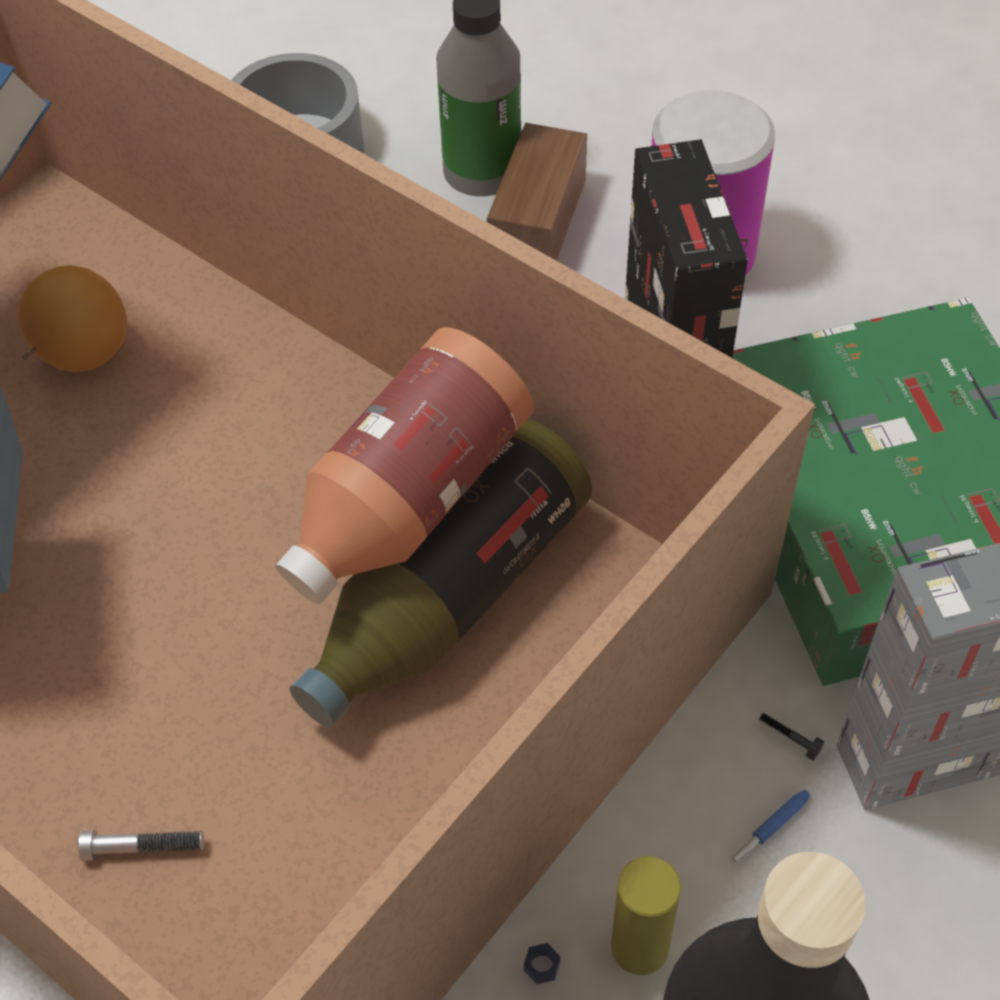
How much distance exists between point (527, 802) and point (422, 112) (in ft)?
1.959

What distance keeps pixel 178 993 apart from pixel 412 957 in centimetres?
14.6

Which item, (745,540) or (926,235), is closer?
(745,540)

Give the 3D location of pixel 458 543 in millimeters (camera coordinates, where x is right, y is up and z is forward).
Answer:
(-22, -23, 832)

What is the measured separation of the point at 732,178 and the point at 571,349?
0.606ft

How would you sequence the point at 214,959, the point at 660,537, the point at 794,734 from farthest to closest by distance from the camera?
the point at 660,537, the point at 794,734, the point at 214,959

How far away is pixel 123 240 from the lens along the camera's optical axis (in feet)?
3.463

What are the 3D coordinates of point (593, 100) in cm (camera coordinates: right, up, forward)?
(6.7, 28.7, 113.4)

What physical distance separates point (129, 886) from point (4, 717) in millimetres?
125

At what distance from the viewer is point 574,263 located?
1.040 meters

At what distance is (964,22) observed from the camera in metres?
1.177

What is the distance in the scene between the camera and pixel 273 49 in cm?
117.3

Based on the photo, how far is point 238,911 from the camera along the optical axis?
78.3cm

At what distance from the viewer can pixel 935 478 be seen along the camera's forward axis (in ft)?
2.832

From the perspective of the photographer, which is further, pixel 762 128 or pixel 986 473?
pixel 762 128

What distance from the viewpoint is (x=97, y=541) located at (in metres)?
0.914

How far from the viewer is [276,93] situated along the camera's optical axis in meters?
1.110
